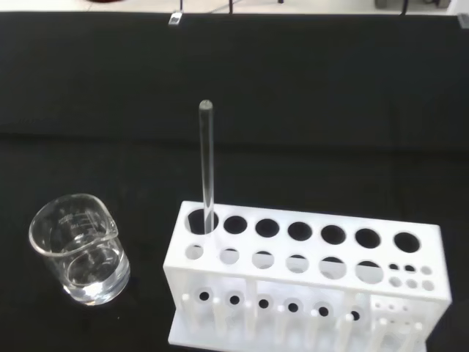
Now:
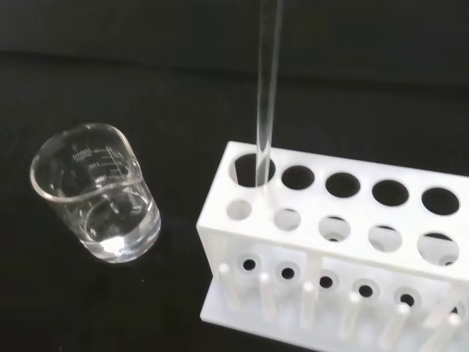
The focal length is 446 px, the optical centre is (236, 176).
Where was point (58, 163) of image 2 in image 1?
[48, 225]
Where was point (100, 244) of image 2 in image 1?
[82, 289]
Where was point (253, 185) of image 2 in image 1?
[203, 232]
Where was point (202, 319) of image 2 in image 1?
[170, 342]
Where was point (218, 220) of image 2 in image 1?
[178, 260]
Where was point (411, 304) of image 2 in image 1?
[326, 314]
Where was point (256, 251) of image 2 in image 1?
[209, 284]
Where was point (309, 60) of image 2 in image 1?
[242, 130]
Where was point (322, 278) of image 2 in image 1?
[260, 300]
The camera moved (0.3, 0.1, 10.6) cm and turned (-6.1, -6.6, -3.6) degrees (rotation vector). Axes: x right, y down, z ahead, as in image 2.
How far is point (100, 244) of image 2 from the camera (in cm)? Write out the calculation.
Match in image 1: (82, 289)
Lens distortion: small
With the camera's turn undone = (82, 289) rotated by (6.1, 6.6, 3.6) degrees = (135, 229)
Parallax in x = 135 - 100 = 35 px
Pixels from centre = 135 - 236 = -101 px
Depth = (focal length · move right - pixels from centre · move ahead) / parallax = (446 · 0.3 - (-101) · 10.6) / 35 = (133.8 - (-1070.6)) / 35 = 1204.4 / 35 = 34.4 cm
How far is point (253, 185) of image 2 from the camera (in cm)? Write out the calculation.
Match in image 1: (203, 232)
Lens distortion: small
With the camera's turn undone = (203, 232) rotated by (6.1, 6.6, 3.6) degrees = (253, 184)
Parallax in y = 184 - 185 = -1 px, too small to triangulate
Depth ≈ 29.7 cm
